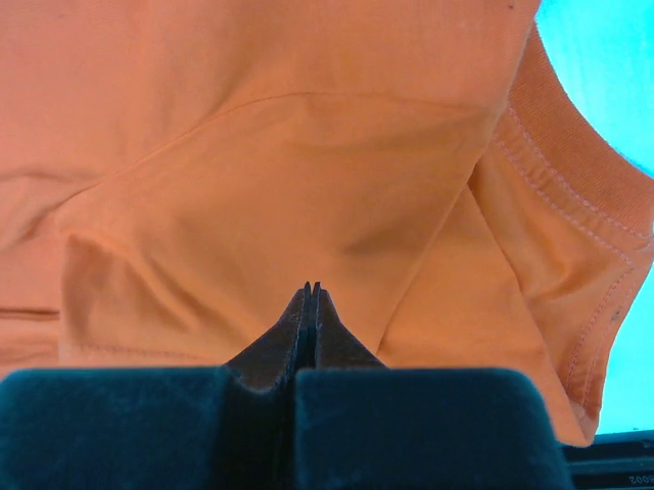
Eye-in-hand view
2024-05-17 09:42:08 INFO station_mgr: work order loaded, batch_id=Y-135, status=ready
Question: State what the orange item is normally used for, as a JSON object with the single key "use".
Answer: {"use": "wearing as clothing"}

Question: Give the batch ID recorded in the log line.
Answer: Y-135

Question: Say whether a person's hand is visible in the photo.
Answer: No, none is visible.

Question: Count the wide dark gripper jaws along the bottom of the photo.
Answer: Two jaws

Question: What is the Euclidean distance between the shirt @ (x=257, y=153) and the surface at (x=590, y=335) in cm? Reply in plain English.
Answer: I'd say 16.1 centimetres.

